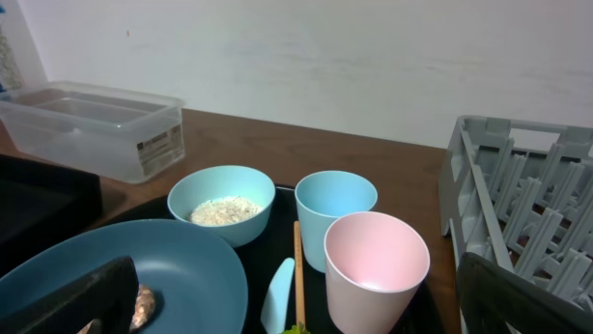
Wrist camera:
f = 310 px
I want to know how far the bowl at pixel (x=198, y=226) is from the camera.
Options: 101.6 cm | 45.1 cm | 67.7 cm | 30.1 cm
Answer:
30.1 cm
Along the optical axis, what's the offset from the stick at pixel (x=297, y=275) to the tub at pixel (x=88, y=125)?
Options: 11.3 cm | 5.4 cm | 2.6 cm
Answer:
11.3 cm
how far away is the plate at pixel (x=184, y=264) from the camera in this shot
Options: 50.7 cm | 30.2 cm | 85.0 cm
Answer:
30.2 cm
Depth check: which is nearer the camera, pixel (x=329, y=184) or pixel (x=403, y=107)?
Options: pixel (x=403, y=107) | pixel (x=329, y=184)
Answer:
pixel (x=329, y=184)
Please tell me the depth of pixel (x=71, y=163) as seen from the camera.
Options: 81.1 cm | 133.2 cm | 30.1 cm | 49.4 cm
Answer:
49.4 cm
